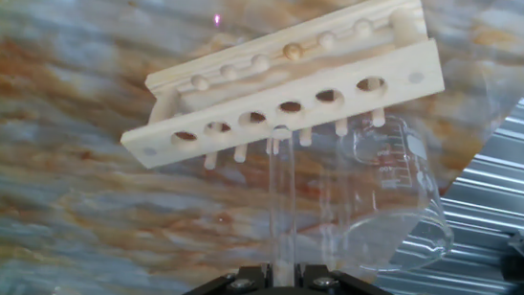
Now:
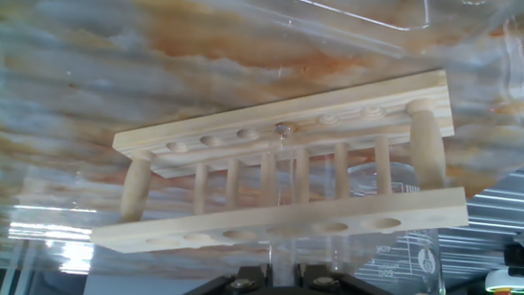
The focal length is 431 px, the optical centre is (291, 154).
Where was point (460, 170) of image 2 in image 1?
[449, 127]
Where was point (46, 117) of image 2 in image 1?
[99, 45]
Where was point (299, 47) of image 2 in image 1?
out of view
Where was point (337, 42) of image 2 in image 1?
out of view
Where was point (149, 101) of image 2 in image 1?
[190, 24]
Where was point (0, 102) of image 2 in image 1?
[65, 25]
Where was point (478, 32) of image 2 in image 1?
out of view
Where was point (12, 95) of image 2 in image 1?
[78, 14]
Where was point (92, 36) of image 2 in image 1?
out of view
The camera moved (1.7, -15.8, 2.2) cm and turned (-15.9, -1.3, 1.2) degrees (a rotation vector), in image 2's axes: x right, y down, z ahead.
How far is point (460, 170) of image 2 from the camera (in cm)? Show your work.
In image 1: (449, 127)
Lens distortion: small
With the camera's turn undone = (449, 127) rotated by (15.9, 1.3, -1.2) degrees = (468, -3)
Shift in y = -3 - 170 = -173 px
Pixels from centre = -3 - 154 = -157 px
Depth = (focal length * move down - pixels from centre * move ahead) / shift = (431 * (-15.8) - (-157) * 2.2) / (-173) = (-6809.8 - (-345.4)) / (-173) = -6464.4 / (-173) = 37.4 cm
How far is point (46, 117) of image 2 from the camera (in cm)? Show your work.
In image 1: (99, 45)
Lens distortion: small
With the camera's turn undone = (99, 45) rotated by (15.9, 1.3, -1.2) degrees = (85, -89)
Shift in y = -89 - 117 = -206 px
Pixels from centre = -89 - 154 = -243 px
Depth = (focal length * move down - pixels from centre * move ahead) / shift = (431 * (-15.8) - (-243) * 2.2) / (-206) = (-6809.8 - (-534.6)) / (-206) = -6275.2 / (-206) = 30.5 cm
